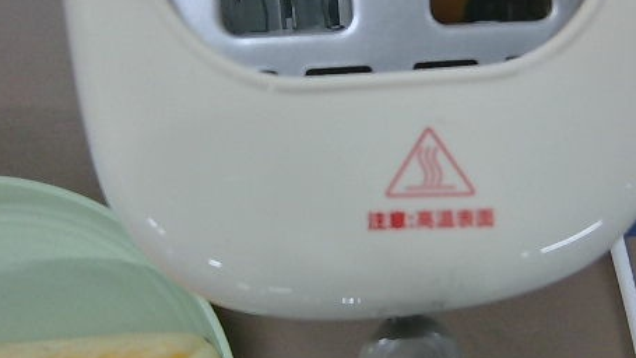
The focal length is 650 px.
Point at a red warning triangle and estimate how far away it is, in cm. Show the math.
Position in the image: (428, 171)
Edge pixels: (430, 129), (430, 196)
Apparent span = 196 - 129 = 67 px
Physical span ≈ 1.3 cm
Depth = focal length × physical span / apparent span = 650 × 1.3 / 67 = 12.6 cm
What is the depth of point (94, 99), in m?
0.13
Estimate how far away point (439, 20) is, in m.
0.15
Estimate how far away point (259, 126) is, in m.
0.13
